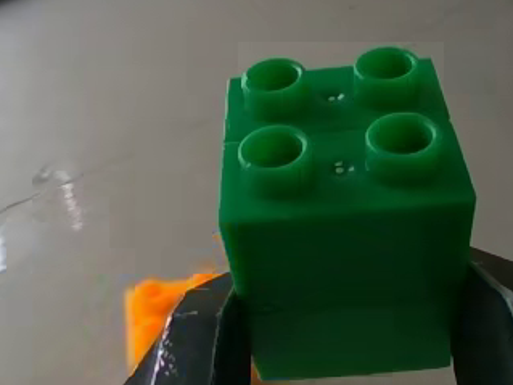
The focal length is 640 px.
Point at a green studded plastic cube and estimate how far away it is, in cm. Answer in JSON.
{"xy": [344, 208], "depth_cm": 8.1}
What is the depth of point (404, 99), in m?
0.094
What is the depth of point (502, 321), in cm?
7.7
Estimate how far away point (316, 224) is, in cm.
8.2
